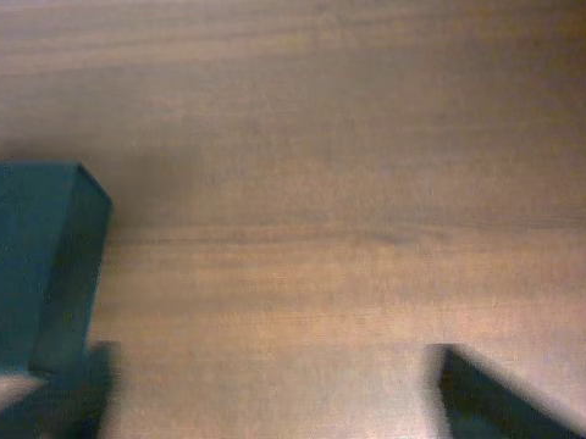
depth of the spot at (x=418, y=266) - 407 mm.
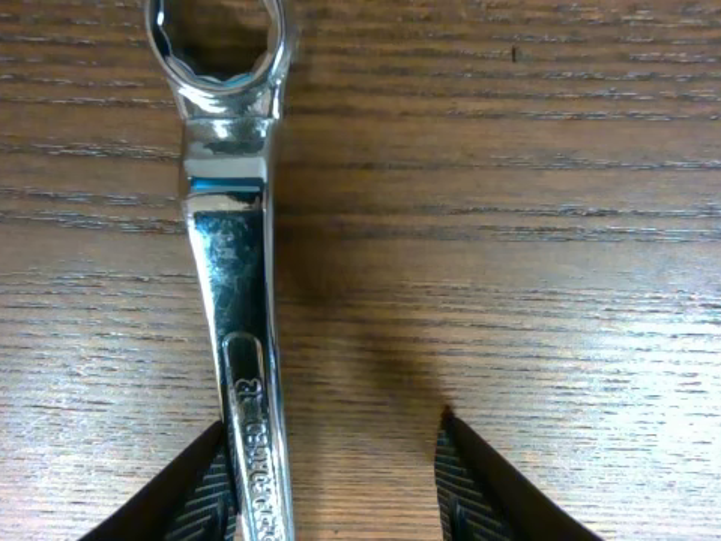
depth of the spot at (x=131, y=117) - 72 mm.
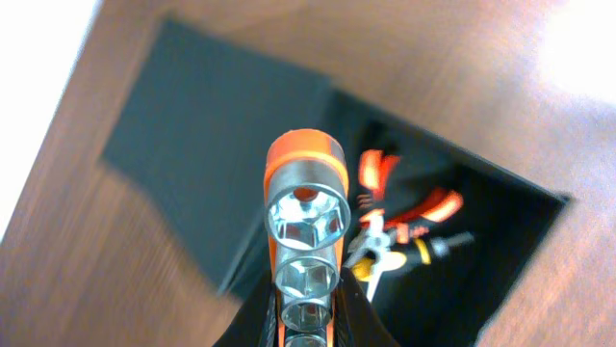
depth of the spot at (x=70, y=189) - 399 mm.
